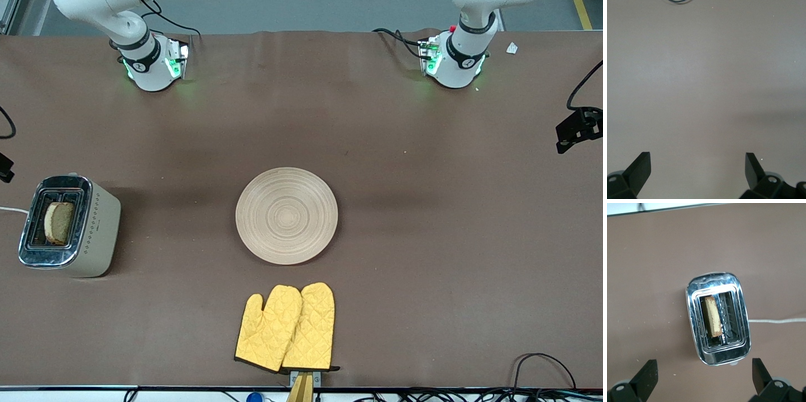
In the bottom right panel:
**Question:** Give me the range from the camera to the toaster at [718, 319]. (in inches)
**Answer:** About 15.9 in.

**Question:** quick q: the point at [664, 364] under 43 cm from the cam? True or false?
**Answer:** False.

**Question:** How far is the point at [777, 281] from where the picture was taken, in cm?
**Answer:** About 62.2 cm.

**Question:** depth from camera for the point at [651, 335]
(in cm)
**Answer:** About 59.1 cm.

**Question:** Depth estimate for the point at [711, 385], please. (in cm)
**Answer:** About 60.6 cm.

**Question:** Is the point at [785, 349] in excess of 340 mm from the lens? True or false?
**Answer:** True.

